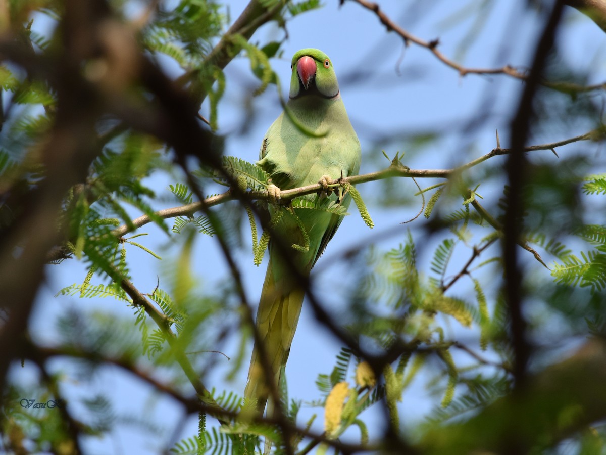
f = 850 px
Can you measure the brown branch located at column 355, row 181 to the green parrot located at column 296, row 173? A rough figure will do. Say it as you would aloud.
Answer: twenty centimetres
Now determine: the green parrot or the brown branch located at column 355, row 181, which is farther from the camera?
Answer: the green parrot
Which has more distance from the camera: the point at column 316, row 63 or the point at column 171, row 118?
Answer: the point at column 316, row 63
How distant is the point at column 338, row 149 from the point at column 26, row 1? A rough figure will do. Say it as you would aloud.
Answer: fifty-three centimetres
